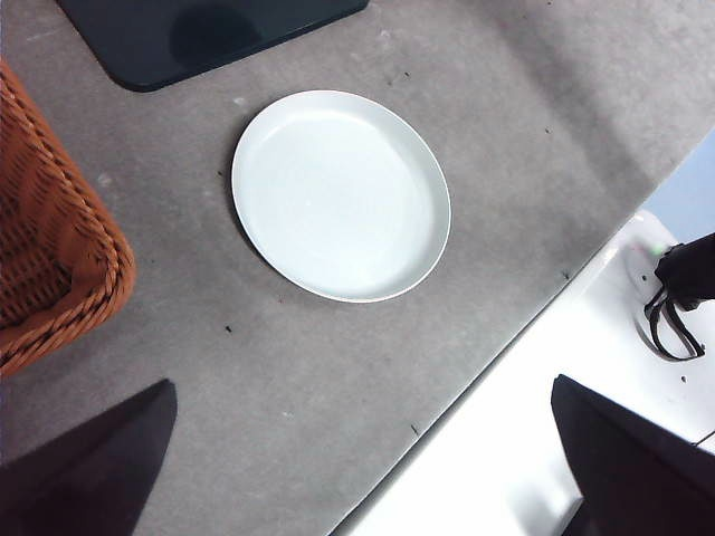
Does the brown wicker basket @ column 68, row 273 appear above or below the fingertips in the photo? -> above
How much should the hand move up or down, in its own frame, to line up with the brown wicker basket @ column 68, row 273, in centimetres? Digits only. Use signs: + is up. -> -5
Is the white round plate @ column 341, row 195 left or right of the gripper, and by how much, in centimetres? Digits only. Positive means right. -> -2
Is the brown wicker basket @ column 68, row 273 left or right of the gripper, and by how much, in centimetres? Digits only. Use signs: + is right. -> -19
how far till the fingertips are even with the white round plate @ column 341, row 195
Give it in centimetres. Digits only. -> 32
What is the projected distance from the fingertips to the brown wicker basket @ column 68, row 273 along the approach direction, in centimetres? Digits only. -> 20
